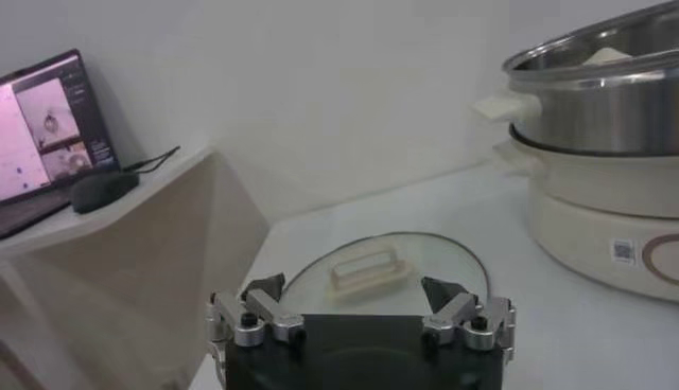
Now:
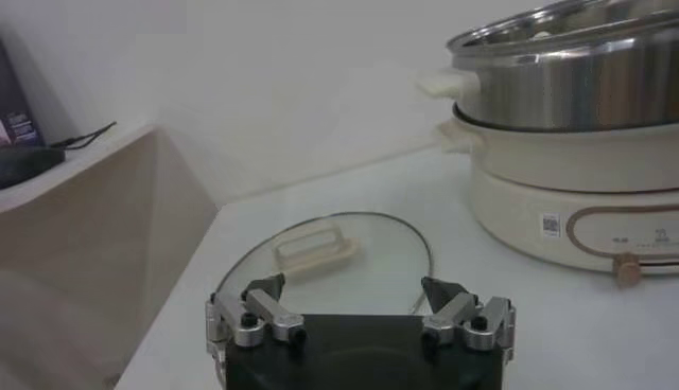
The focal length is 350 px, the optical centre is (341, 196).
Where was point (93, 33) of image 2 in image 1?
[163, 67]
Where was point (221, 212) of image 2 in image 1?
[273, 230]
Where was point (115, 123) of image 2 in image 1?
[179, 147]
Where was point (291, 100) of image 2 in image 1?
[340, 121]
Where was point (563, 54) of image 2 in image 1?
[633, 78]
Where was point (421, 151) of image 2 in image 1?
[472, 168]
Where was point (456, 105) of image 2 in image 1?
[513, 126]
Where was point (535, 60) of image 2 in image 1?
[600, 84]
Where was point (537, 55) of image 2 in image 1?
[602, 79]
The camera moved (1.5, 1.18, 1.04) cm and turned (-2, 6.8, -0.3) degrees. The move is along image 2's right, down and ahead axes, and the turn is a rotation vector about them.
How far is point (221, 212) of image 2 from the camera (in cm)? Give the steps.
Match in image 1: (273, 230)
Lens distortion: small
Corrected for the turn = (273, 230) rotated by (2, -6.8, 0.3) degrees = (229, 218)
Disparity in x = 229 - 221 = 8 px, too small to triangulate
Depth ≈ 70.6 cm
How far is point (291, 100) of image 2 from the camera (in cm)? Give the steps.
Match in image 1: (340, 121)
Lens distortion: small
Corrected for the turn = (340, 121) rotated by (2, -6.8, 0.3) degrees = (298, 107)
Disparity in x = 298 - 291 = 7 px, too small to triangulate
Depth ≈ 66.7 cm
